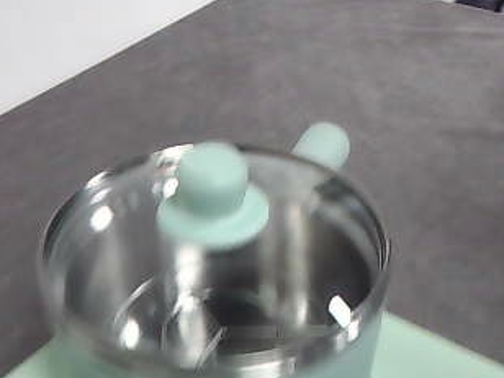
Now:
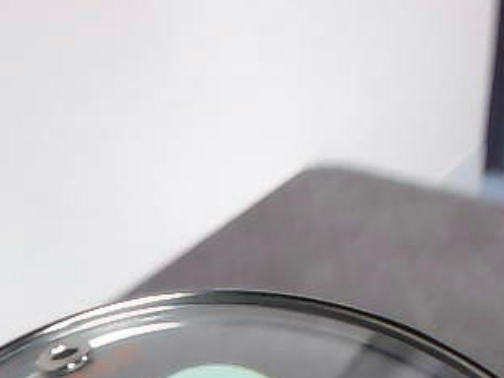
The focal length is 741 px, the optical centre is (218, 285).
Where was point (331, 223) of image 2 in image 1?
[287, 20]
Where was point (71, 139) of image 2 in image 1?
out of view
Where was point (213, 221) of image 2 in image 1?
[165, 14]
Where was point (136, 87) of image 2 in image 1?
out of view
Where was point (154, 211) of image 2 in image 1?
out of view
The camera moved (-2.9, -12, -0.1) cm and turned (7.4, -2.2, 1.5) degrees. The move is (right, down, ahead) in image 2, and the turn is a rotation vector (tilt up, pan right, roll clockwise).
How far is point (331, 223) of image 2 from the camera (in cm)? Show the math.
In image 1: (287, 20)
Lens distortion: small
Corrected for the turn = (287, 20) rotated by (-7.4, 2.2, -1.5) degrees = (307, 121)
Parallax in y = 121 - 223 = -102 px
Pixels from centre = 121 - 285 = -164 px
Depth = (focal length × move down - pixels from centre × move ahead) / parallax = (741 × (-12) - (-164) × (-0.1)) / (-102) = (-8892 - 16.4) / (-102) = -8908.4 / (-102) = 87.3 cm
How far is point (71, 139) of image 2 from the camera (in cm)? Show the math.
In image 1: out of view, so can't triangulate
Estimated depth ≈ 68.2 cm
